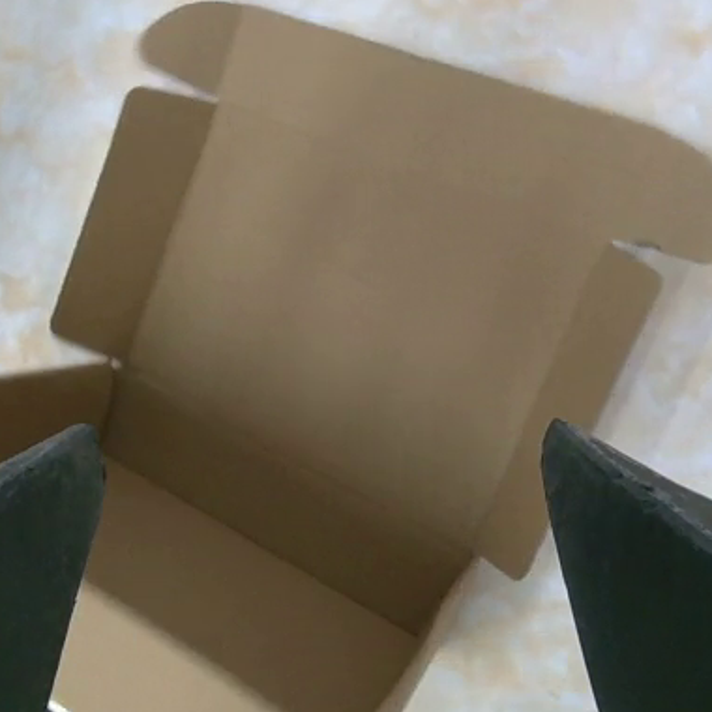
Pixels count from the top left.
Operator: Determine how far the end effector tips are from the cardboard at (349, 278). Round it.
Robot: 11 inches
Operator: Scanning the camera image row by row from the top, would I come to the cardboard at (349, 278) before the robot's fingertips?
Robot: yes
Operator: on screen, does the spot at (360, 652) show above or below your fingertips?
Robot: below
